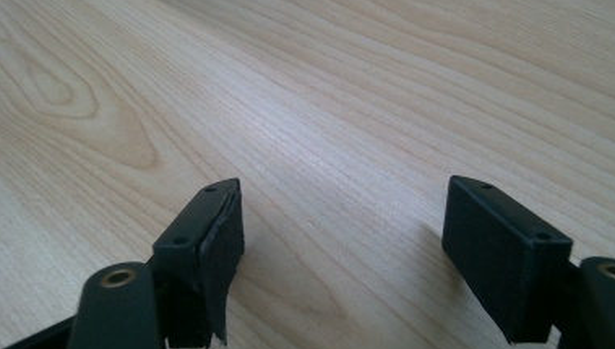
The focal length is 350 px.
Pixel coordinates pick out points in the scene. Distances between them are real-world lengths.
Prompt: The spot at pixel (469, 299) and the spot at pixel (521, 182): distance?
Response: 1.8 inches.

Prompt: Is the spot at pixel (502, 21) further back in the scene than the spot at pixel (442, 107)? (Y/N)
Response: Y.

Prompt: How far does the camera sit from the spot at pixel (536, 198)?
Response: 4.6 inches.

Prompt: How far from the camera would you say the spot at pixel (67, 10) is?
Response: 6.7 inches.

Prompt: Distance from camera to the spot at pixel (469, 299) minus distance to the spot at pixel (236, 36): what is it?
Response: -2.3 inches.

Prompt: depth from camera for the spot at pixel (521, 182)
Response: 4.7 inches.

